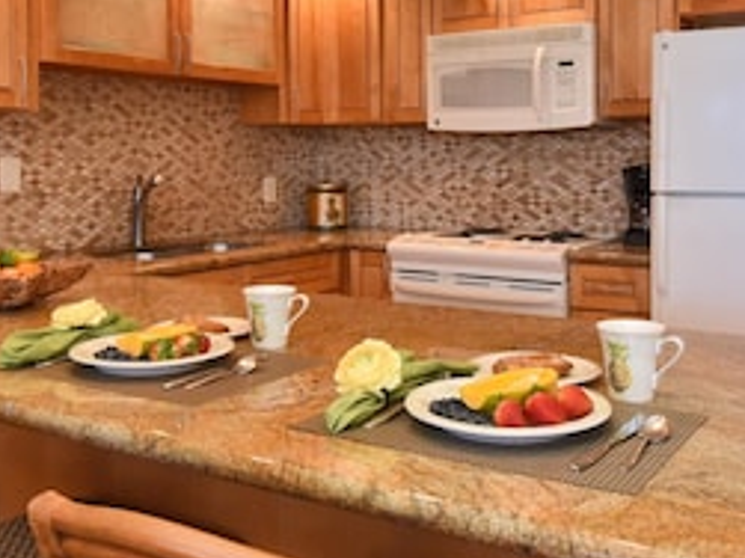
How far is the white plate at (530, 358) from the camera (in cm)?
137.6
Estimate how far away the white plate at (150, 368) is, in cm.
143.2
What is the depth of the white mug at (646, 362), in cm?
123.8
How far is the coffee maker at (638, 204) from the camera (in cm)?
377.0
